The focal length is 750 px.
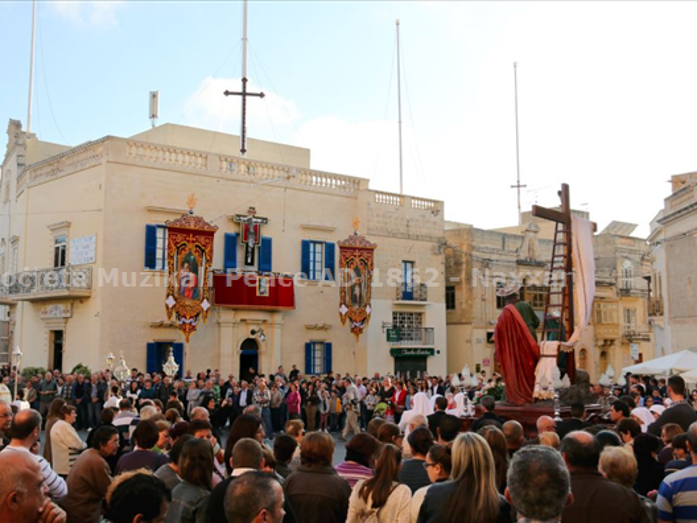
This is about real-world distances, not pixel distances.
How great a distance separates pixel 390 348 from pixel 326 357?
10.6ft

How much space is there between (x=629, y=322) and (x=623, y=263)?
11.7 feet

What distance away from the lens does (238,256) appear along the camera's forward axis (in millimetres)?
28005

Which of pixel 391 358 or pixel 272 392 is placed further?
pixel 391 358

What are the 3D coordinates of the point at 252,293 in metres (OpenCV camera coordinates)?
(-3.51, 1.19, 27.50)

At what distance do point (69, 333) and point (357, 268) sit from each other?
10.9m

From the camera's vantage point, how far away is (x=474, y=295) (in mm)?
36097

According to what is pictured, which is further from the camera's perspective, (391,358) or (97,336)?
(391,358)

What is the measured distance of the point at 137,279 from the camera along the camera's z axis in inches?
1004

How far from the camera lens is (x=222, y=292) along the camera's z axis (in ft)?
88.3

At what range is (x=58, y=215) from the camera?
26.8 meters

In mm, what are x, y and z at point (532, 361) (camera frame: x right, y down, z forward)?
(3005, 1627, 12283)

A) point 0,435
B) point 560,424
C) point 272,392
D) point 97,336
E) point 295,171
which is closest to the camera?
point 0,435

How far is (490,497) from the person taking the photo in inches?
173

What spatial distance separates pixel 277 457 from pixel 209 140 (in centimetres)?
2666

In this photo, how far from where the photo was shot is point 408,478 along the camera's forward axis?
5.50 m

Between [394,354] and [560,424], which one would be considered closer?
[560,424]

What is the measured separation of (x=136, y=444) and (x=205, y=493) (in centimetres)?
143

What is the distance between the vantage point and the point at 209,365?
1054 inches

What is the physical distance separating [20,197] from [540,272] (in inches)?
998

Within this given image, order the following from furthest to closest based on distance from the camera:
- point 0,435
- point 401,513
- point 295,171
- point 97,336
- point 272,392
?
point 295,171 → point 97,336 → point 272,392 → point 0,435 → point 401,513

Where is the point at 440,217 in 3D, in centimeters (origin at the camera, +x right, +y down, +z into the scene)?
(418, -202, 3426)

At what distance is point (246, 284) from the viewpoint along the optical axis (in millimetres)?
27337
